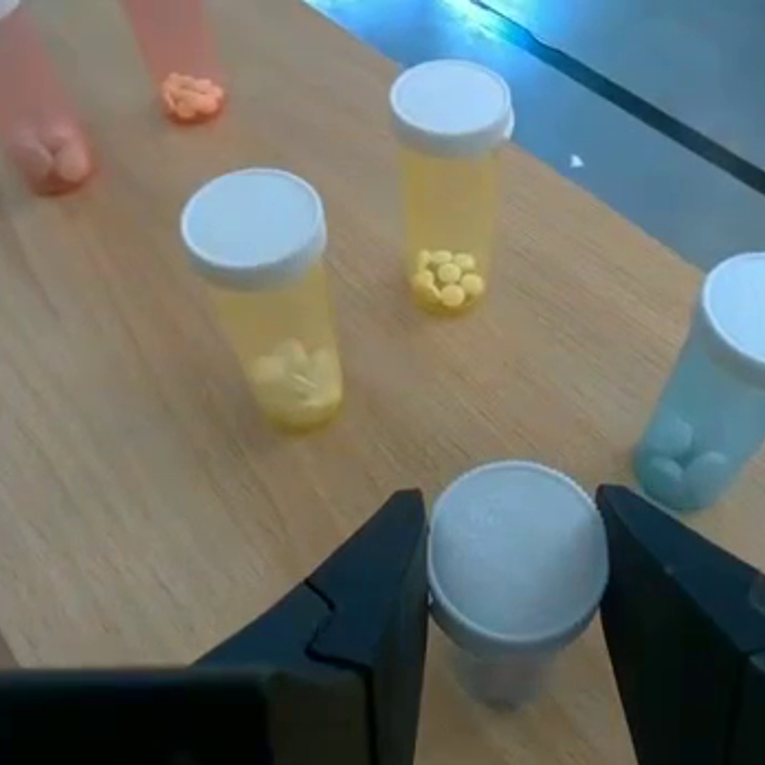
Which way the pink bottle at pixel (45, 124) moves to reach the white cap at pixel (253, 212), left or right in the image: right.
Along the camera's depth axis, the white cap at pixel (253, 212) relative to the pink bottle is closer.
